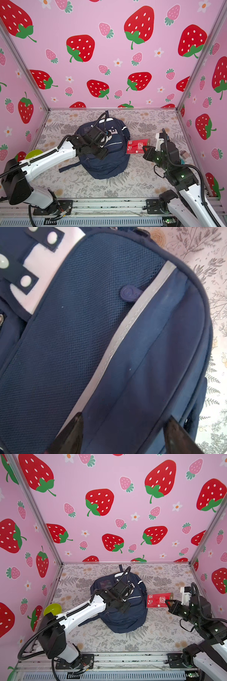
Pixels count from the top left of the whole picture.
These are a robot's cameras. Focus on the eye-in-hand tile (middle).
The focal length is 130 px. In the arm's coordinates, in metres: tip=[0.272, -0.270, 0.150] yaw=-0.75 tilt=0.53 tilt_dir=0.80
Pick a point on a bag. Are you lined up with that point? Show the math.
Bag: at (69, 336)
Going straight down, the gripper lands at: (122, 381)
Gap right in the picture: about -0.057 m
Gap up in the picture: about 0.063 m
Picture right, in the arm's axes = (cos(yaw), sin(yaw)) = (cos(-0.75), sin(-0.75)) = (0.732, -0.682)
Picture up, in the arm's axes = (-sin(yaw), cos(yaw)) = (0.682, 0.732)
Move = gap right * picture right + gap up * picture up = -0.057 * (0.732, -0.682) + 0.063 * (0.682, 0.732) = (0.001, 0.085) m
Goal = tip + move = (0.272, -0.270) + (0.001, 0.085) = (0.273, -0.185) m
Distance to move = sqrt(0.001^2 + 0.085^2) = 0.085 m
Lined up (within 0.02 m)? 0.085 >= 0.02, so no
